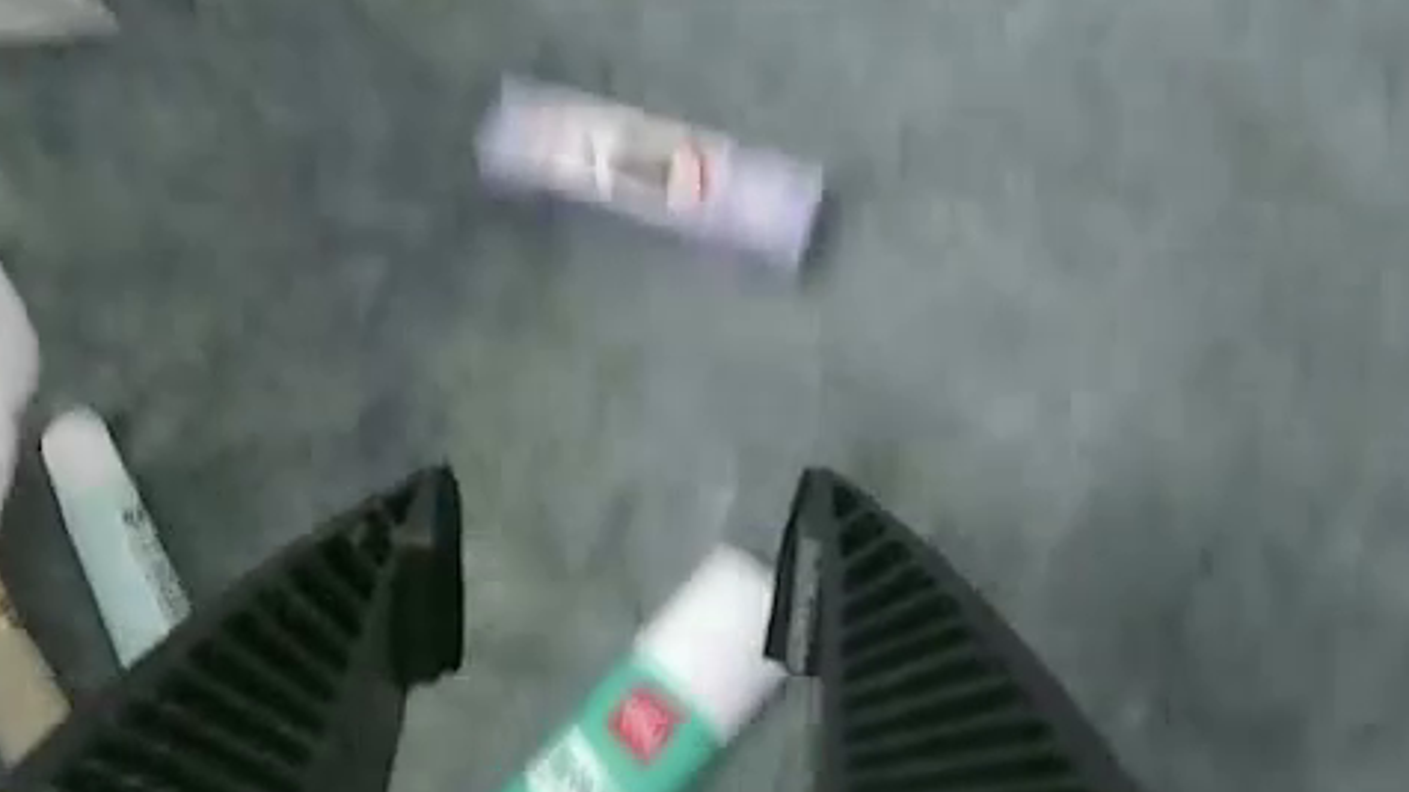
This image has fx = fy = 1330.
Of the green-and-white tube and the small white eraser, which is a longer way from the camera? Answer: the small white eraser
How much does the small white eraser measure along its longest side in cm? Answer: 6.6 centimeters
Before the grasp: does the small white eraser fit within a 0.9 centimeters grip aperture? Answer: nope
